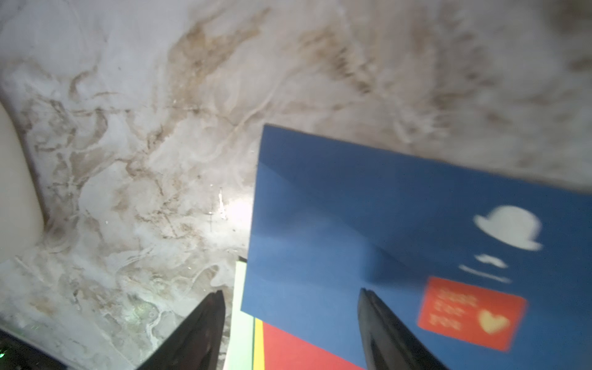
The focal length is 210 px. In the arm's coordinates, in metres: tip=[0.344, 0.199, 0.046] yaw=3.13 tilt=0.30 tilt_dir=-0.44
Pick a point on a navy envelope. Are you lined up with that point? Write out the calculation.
Navy envelope: at (377, 220)
Where the gripper would land: (303, 269)
Offset right in the picture ≈ 0.034 m
Offset up in the picture ≈ 0.032 m
Picture right, in the arm's axes = (cos(yaw), sin(yaw)) = (cos(3.13), sin(3.13)) = (-1.000, 0.012)
Picture up, in the arm's axes = (-sin(yaw), cos(yaw)) = (-0.012, -1.000)
Move = offset right × picture right + offset up × picture up = 0.034 × (-1.000, 0.012) + 0.032 × (-0.012, -1.000) = (-0.034, -0.032) m
Target = tip + move = (0.344, 0.199) + (-0.034, -0.032) = (0.310, 0.167) m
Length of the move = √((-0.034)² + (-0.032)²) = 0.047 m
Lined up (within 0.02 m)? 0.047 ≥ 0.02, so no
